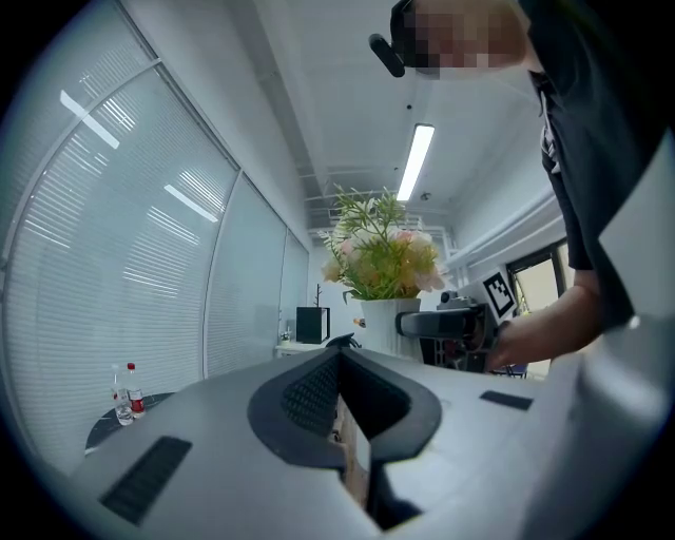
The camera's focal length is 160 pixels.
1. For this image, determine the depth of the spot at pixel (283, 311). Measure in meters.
2.05
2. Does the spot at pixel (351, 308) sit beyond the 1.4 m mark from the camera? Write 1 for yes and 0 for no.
1
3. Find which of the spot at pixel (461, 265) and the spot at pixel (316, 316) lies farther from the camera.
spot at pixel (461, 265)
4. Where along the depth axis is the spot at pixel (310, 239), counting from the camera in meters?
3.37
